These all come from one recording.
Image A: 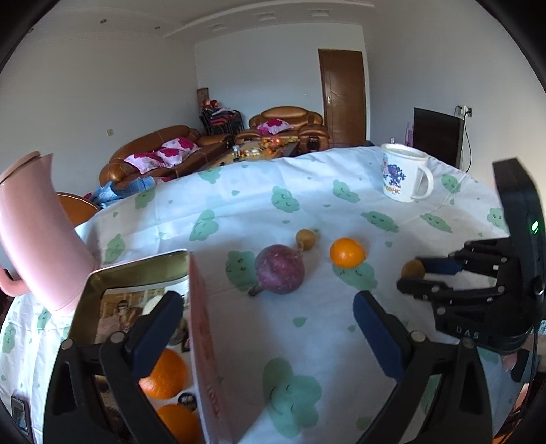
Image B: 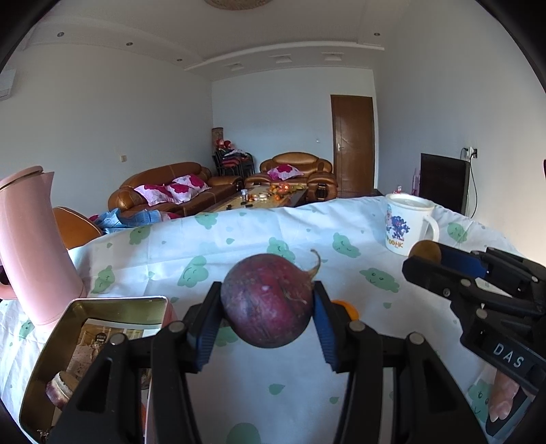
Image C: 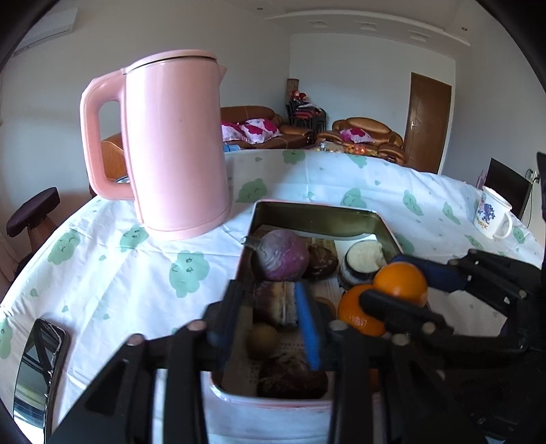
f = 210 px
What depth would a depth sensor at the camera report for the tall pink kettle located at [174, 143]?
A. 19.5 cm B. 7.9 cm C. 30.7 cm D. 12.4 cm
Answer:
A
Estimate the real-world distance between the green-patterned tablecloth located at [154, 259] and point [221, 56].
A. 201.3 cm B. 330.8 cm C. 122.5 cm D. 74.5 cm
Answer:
B
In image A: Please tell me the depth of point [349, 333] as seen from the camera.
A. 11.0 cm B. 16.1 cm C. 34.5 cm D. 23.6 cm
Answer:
B
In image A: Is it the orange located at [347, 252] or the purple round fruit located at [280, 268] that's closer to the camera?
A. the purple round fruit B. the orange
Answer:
A
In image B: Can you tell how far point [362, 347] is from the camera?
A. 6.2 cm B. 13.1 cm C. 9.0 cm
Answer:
A
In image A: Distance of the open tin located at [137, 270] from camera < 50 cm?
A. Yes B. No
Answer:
A
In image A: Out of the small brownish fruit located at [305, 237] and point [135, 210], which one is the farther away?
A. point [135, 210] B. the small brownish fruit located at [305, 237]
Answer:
A
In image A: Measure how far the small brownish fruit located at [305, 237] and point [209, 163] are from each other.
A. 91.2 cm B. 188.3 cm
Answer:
B
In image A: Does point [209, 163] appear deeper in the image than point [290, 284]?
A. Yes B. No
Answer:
A
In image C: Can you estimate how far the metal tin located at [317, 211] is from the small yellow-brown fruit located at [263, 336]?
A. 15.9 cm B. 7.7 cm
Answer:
A
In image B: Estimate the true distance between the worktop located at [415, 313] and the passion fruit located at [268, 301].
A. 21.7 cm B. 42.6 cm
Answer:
A
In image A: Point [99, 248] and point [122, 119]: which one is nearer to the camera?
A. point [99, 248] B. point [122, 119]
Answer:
A
